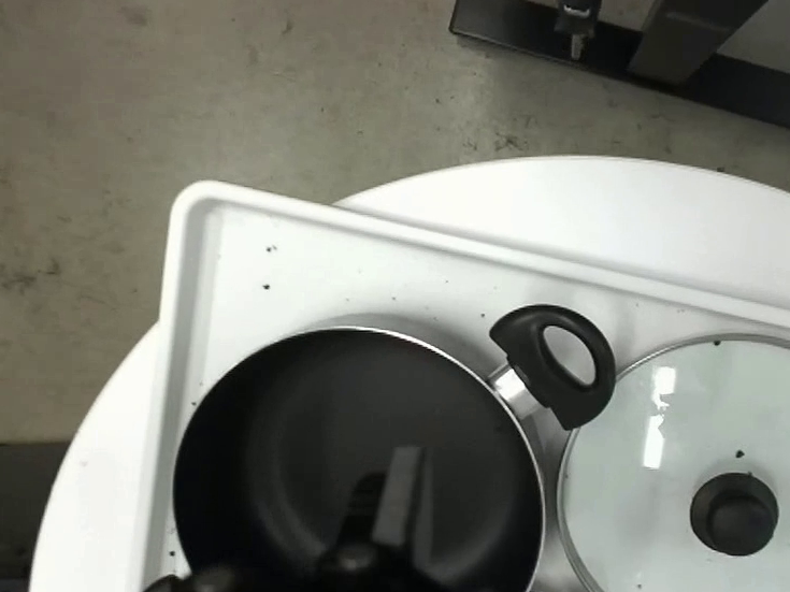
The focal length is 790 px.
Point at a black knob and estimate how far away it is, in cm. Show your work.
Location: (734, 511)
Edge pixels: (690, 514), (777, 514)
Size in the image = 777 - 690 = 87 px
Physical size ≈ 6.0 cm
Depth = focal length × physical size / size in the image = 790 × 6.0 / 87 = 54.5 cm
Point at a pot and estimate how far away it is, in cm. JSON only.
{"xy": [352, 390], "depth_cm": 60.9}
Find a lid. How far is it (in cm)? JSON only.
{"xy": [715, 463], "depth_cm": 58.8}
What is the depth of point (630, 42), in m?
1.181
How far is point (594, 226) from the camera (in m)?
0.569
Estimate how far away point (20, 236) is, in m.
1.493
